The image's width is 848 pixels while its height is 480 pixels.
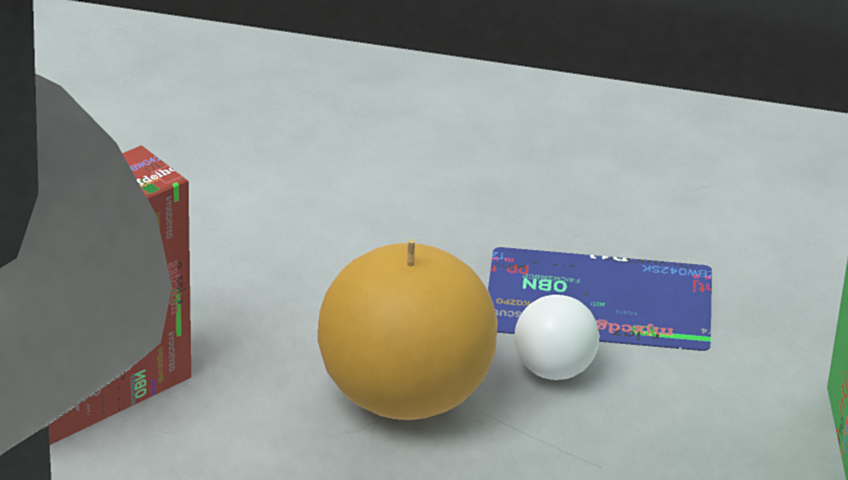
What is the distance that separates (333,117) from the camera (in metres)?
1.156

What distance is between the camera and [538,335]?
1.001 meters

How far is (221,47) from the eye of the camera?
1.197m

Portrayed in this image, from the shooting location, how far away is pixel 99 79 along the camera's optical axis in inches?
46.18

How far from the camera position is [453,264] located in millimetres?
980

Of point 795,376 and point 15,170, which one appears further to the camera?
point 795,376

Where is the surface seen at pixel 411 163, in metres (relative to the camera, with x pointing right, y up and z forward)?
(-0.005, 0.031, 1.131)

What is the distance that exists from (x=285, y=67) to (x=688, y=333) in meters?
0.240

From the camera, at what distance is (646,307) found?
1.056m

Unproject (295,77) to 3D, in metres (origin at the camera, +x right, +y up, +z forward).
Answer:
(-0.055, 0.069, 1.180)

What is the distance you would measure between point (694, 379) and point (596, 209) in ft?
0.366

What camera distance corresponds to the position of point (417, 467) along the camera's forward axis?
97.7 cm

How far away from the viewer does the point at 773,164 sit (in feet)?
3.741

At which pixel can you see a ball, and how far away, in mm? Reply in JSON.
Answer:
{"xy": [556, 337], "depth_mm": 1000}

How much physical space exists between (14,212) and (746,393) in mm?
403

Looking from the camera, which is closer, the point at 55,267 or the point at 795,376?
the point at 55,267

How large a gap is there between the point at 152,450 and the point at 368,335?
89 millimetres

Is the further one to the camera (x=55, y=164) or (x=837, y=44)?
(x=55, y=164)
